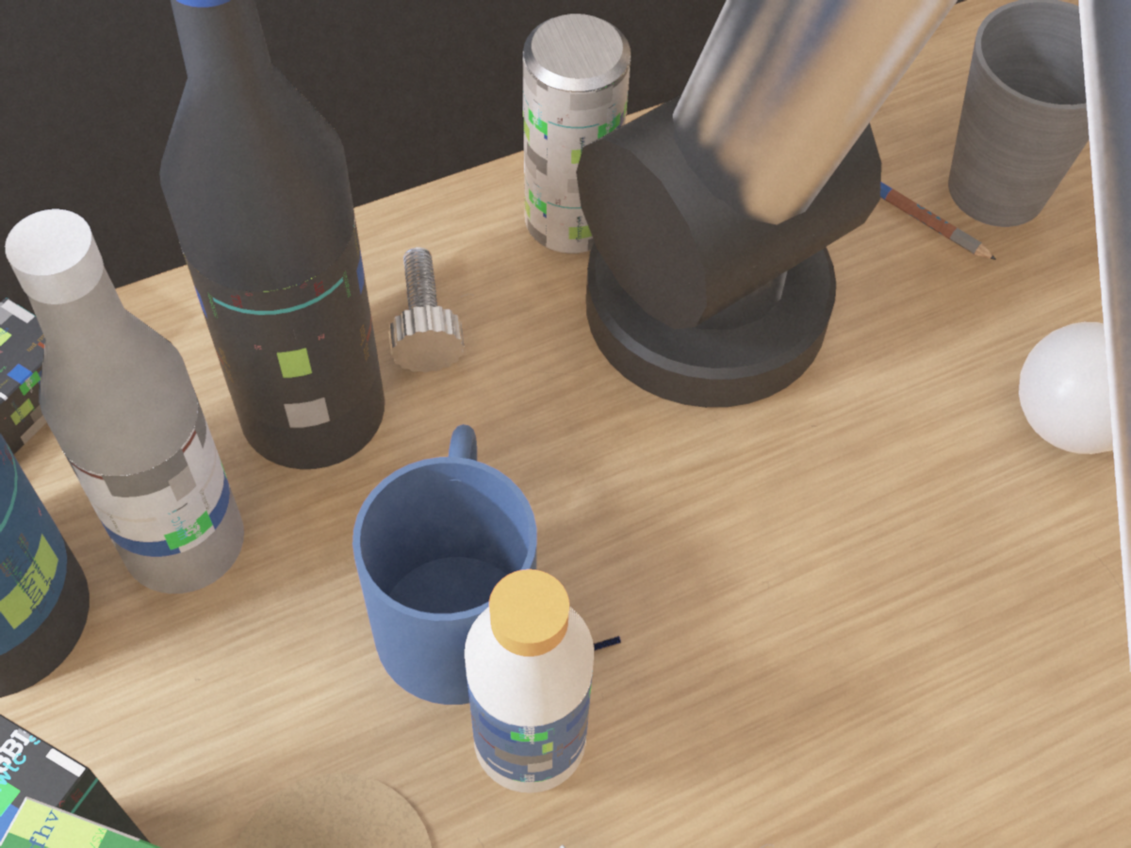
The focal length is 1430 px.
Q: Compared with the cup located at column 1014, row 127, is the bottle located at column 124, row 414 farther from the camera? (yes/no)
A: no
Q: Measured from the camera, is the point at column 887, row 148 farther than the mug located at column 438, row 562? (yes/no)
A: yes
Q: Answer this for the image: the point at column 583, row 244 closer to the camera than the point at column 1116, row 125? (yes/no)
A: no
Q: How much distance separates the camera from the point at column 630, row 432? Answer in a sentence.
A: The depth of the point at column 630, row 432 is 746 mm.
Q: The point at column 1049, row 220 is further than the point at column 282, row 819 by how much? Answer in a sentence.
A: The extra depth of the point at column 1049, row 220 over the point at column 282, row 819 is 195 mm.
